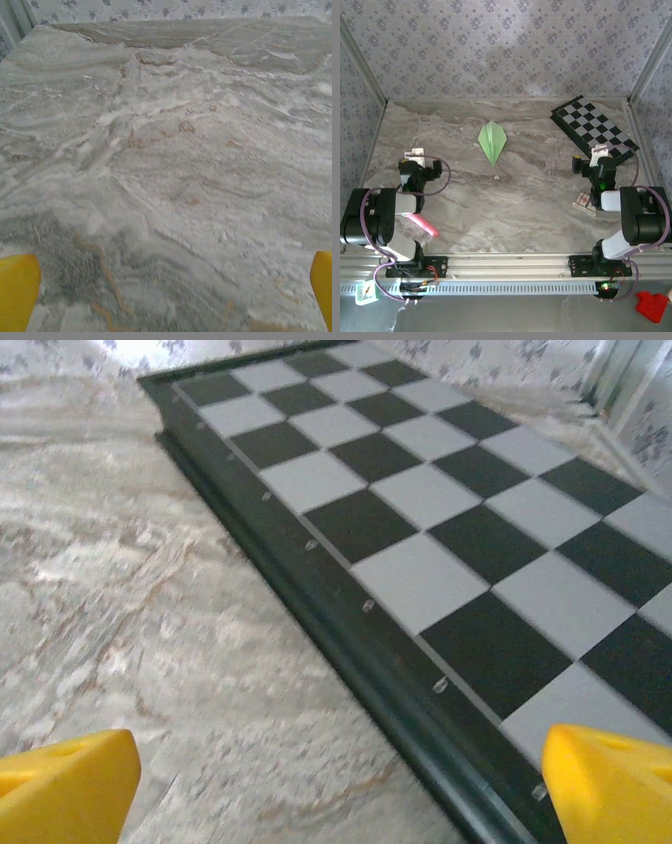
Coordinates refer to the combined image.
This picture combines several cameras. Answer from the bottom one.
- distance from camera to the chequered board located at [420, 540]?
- The depth is 18.0 centimeters.
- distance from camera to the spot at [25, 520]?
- The depth is 23.9 centimeters.
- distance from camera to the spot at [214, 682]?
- The depth is 17.7 centimeters.
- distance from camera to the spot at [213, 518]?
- The depth is 24.6 centimeters.
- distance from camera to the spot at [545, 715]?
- The depth is 12.9 centimeters.
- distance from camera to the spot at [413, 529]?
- The depth is 18.4 centimeters.
